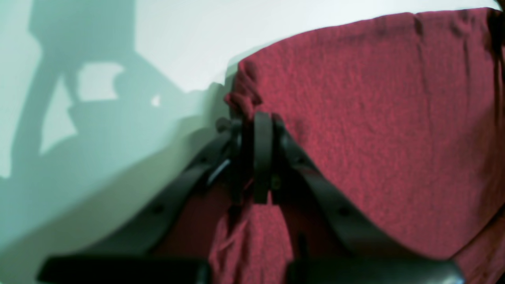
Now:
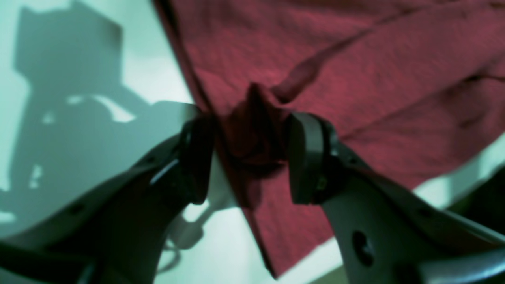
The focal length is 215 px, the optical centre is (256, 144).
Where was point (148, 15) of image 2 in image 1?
out of view
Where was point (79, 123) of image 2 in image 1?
out of view
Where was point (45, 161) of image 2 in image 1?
out of view
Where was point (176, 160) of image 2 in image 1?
on the gripper
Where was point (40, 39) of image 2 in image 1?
out of view
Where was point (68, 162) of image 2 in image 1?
out of view
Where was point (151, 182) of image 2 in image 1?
on the gripper
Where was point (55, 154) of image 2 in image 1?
out of view
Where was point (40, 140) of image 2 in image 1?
out of view
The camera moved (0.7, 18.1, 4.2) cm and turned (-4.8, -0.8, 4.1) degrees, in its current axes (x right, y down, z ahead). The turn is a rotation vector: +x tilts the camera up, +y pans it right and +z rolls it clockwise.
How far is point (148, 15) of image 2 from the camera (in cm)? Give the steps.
Match in image 1: out of view, so can't triangulate
Depth by eye ≈ 11.3 cm
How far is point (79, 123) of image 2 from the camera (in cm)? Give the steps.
Match in image 1: out of view, so can't triangulate
Depth by eye ≈ 11.5 cm
